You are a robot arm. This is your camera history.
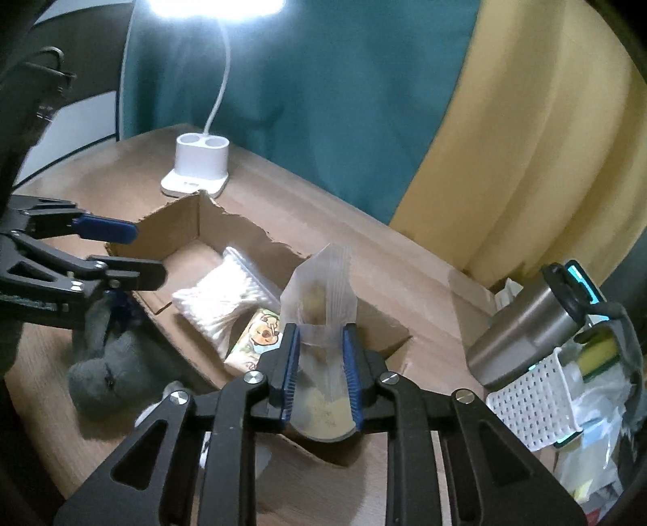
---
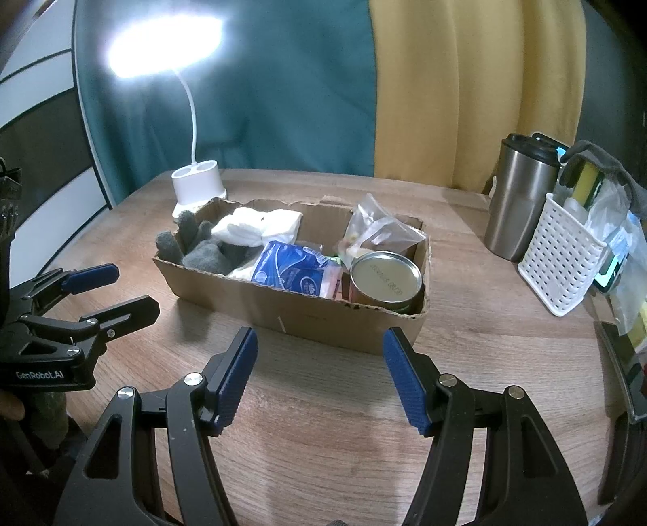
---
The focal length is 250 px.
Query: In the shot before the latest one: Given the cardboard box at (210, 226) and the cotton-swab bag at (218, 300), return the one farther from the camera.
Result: the cardboard box
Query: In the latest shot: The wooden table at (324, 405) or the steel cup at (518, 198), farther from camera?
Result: the steel cup
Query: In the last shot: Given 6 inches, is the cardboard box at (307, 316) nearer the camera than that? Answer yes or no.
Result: no
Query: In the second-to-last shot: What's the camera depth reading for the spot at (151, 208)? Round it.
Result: 12 inches
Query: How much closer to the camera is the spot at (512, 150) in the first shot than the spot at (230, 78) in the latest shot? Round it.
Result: 6 inches
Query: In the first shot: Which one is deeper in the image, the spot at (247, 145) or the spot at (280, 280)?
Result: the spot at (247, 145)
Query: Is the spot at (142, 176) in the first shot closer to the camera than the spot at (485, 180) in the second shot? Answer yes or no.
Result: yes
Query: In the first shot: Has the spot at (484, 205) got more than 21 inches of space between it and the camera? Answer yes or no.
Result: no
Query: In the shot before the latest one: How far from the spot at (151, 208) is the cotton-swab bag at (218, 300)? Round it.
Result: 8 inches
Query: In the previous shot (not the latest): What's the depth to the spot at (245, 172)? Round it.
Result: 17 inches
